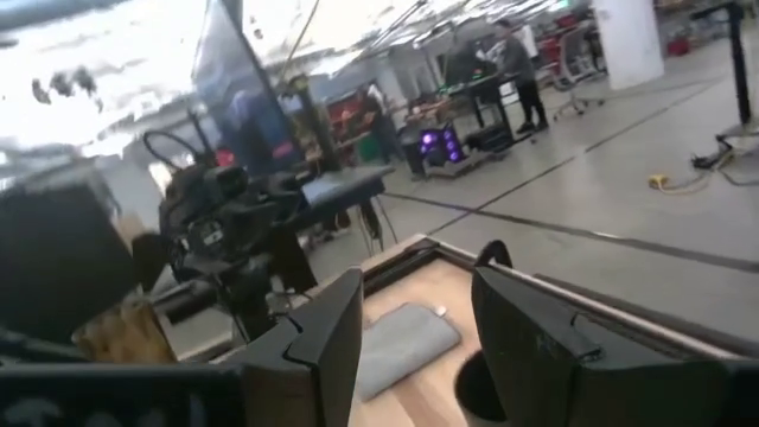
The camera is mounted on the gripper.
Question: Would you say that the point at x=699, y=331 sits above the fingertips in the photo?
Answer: No.

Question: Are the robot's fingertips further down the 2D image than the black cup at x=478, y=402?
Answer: No.

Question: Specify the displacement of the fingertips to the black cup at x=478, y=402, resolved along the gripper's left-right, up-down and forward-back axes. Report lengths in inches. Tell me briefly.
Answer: The black cup at x=478, y=402 is 2.2 in to the right, 6.3 in down and 4.2 in forward.

